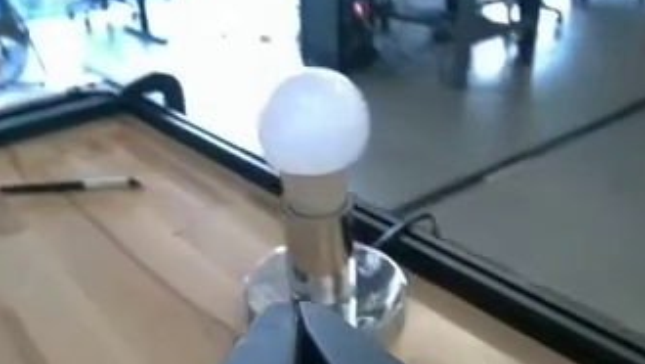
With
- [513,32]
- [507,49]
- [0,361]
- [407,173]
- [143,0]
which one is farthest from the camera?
[143,0]

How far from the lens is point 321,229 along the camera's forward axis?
0.35 metres

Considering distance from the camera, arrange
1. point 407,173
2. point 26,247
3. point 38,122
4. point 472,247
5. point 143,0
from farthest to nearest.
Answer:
point 143,0 → point 407,173 → point 472,247 → point 38,122 → point 26,247

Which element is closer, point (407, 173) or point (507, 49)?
point (407, 173)

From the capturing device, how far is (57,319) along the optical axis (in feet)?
1.27

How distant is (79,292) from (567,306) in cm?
30.6

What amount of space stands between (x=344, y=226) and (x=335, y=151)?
0.05 metres

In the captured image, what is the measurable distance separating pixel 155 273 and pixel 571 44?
13.139 feet

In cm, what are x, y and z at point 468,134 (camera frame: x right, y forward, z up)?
(61.4, 285.4, 20.1)

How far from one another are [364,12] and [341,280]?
3350 mm

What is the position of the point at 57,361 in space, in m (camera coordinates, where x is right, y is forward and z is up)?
(-0.156, 0.352, -0.105)

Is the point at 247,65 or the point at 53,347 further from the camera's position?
the point at 247,65

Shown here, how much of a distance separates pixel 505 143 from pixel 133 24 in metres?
2.87

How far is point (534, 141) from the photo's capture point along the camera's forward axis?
2.77m

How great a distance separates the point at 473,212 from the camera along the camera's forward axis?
2239 mm

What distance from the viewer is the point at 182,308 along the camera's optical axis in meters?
0.40

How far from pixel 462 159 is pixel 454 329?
2304mm

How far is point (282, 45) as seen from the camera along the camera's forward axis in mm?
4090

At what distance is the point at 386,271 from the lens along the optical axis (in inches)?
15.78

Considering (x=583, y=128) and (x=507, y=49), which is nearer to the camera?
(x=583, y=128)

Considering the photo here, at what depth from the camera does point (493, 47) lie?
3.98m

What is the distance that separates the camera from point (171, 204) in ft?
1.73

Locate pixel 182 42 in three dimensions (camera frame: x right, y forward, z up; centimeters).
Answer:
(-94.3, 424.8, 93.2)
